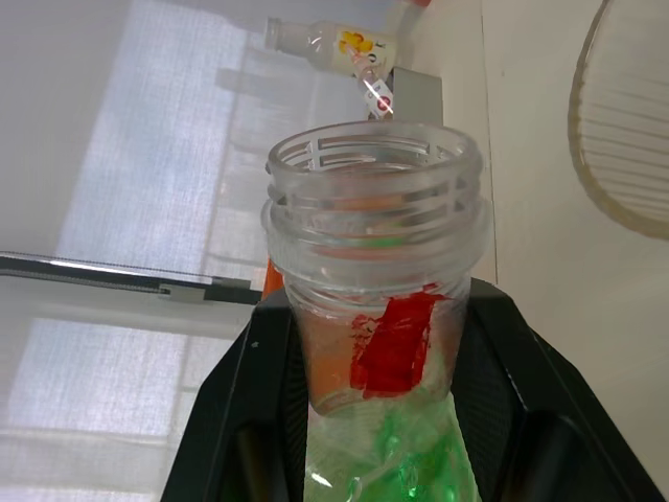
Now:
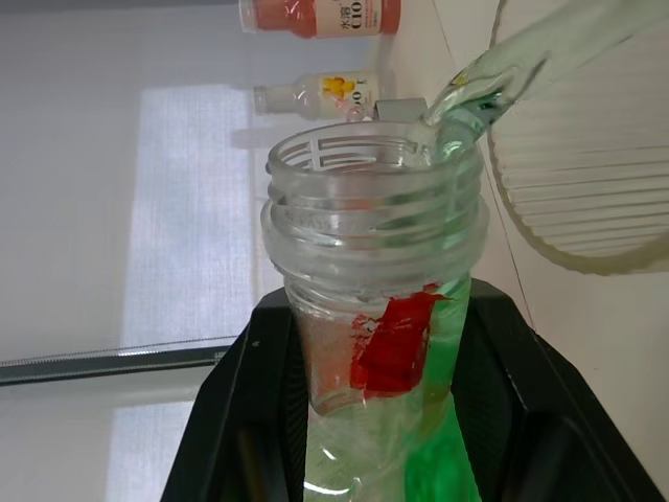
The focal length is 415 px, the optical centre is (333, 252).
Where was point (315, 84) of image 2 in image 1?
[332, 34]
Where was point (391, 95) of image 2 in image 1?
[408, 66]
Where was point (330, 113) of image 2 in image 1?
[343, 67]
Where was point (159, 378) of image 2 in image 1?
[93, 295]
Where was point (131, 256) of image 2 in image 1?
[89, 163]
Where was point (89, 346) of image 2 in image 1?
[22, 246]
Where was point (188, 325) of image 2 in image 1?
[136, 249]
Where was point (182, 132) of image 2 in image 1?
[175, 47]
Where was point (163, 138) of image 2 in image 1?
[153, 47]
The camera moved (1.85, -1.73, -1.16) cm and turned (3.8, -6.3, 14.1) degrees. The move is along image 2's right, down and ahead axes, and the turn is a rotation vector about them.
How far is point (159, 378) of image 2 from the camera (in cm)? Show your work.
Match in image 1: (93, 295)
Lens distortion: small
With the camera's turn undone = (93, 295) rotated by (-3.8, 6.3, -14.1) degrees = (167, 369)
Disparity in y = 369 − 378 = -9 px, too small to triangulate
Depth ≈ 74.6 cm
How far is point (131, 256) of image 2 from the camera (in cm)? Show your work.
Match in image 1: (89, 163)
Lens distortion: small
With the camera's turn undone = (89, 163) rotated by (-3.8, 6.3, -14.1) degrees = (138, 248)
Disparity in y = 248 − 256 = -8 px, too small to triangulate
Depth ≈ 81.6 cm
